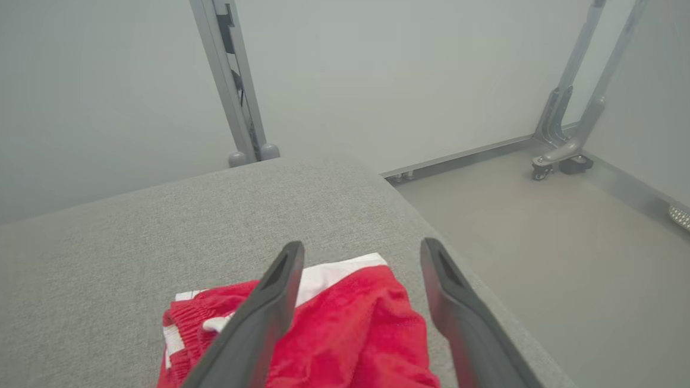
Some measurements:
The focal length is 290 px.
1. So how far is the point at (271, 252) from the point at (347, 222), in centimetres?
It's about 7.8 centimetres.
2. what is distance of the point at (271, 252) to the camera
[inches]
It's roughly 9.8 inches from the lens.
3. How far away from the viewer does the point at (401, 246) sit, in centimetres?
The point at (401, 246) sits about 25.6 centimetres away.
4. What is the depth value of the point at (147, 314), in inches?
Roughly 7.9 inches.
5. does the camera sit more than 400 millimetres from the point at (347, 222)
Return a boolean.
False
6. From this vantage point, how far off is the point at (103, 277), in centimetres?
About 22.7 centimetres from the camera.
